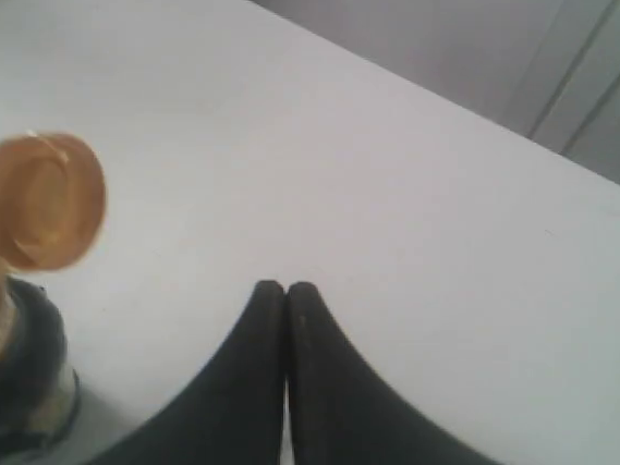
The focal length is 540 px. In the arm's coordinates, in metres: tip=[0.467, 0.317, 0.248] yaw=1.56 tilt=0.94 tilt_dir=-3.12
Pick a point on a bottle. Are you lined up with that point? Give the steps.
Bottle: at (5, 382)
Spot straight below the gripper: (290, 455)
Error right in the picture ≈ -0.109 m
Error up in the picture ≈ 0.011 m
Picture right, in the arm's axes = (cos(yaw), sin(yaw)) = (cos(1.56), sin(1.56)) = (0.011, 1.000)
Picture up, in the arm's axes = (-sin(yaw), cos(yaw)) = (-1.000, 0.011)
Move = error right × picture right + error up × picture up = -0.109 × (0.011, 1.000) + 0.011 × (-1.000, 0.011) = (-0.012, -0.109) m
New position = tip + move = (0.467, 0.317) + (-0.012, -0.109) = (0.455, 0.208) m
Distance to move = √((-0.012)² + (-0.109)²) = 0.110 m
Lined up (within 0.02 m)? 0.110 ≥ 0.02, so no
